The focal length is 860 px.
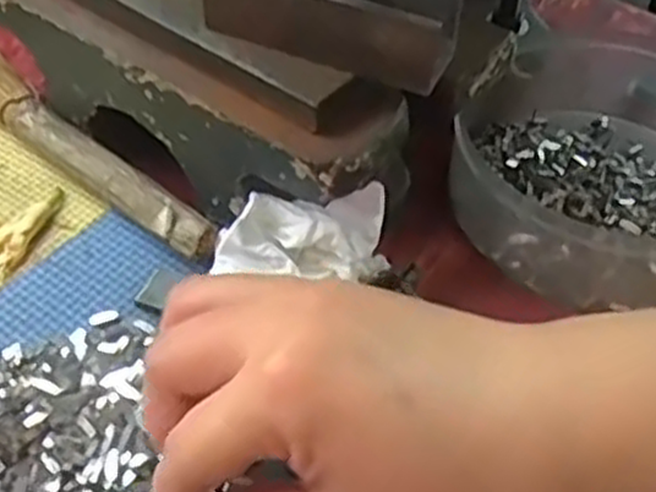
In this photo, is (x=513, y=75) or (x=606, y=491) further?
(x=513, y=75)

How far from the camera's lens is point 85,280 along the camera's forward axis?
34.3 cm

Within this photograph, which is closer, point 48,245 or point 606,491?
point 606,491

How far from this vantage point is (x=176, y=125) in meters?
0.339

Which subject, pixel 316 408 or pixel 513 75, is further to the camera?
pixel 513 75

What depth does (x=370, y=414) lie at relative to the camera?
8.37 inches

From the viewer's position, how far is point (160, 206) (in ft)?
1.135

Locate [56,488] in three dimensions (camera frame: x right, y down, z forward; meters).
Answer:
(-0.086, 0.077, 0.276)

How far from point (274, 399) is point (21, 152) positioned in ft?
0.766

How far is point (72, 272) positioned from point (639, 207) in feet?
0.803

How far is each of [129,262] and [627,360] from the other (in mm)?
197

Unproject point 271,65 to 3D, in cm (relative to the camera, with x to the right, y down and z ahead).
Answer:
(-2.1, -6.5, 31.3)

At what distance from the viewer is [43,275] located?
13.60 inches

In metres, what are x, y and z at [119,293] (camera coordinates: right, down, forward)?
(-0.081, 0.018, 0.338)

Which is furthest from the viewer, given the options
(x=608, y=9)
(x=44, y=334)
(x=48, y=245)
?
(x=608, y=9)

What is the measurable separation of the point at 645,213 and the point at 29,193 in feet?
0.882

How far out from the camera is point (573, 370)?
236 mm

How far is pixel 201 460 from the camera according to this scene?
22.9cm

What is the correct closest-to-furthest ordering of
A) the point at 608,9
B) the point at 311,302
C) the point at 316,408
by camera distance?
the point at 316,408, the point at 311,302, the point at 608,9

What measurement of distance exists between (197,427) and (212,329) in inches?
1.09

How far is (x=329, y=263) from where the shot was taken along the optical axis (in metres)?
0.338

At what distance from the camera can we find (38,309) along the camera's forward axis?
0.333 metres

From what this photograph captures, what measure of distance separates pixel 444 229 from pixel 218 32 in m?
0.130
